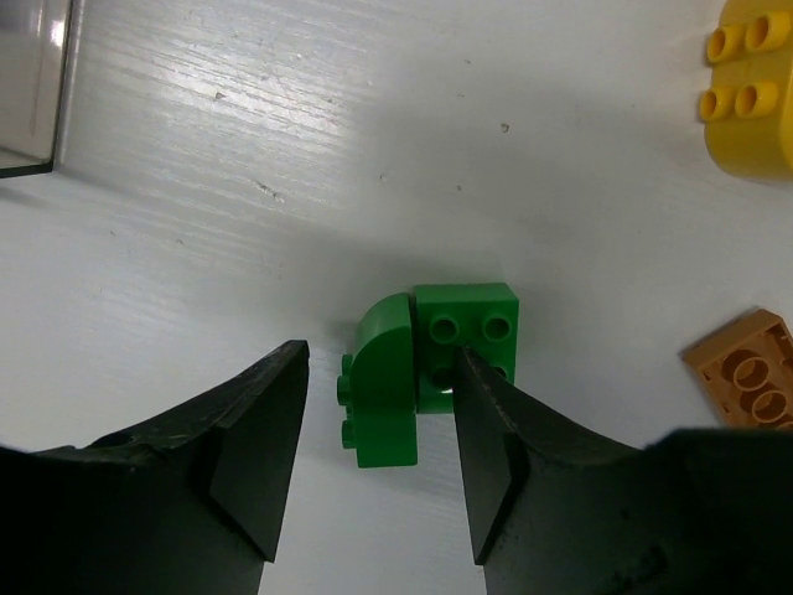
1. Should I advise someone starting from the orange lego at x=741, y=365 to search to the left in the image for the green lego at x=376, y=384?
yes
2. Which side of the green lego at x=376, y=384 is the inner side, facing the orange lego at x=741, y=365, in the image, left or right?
right
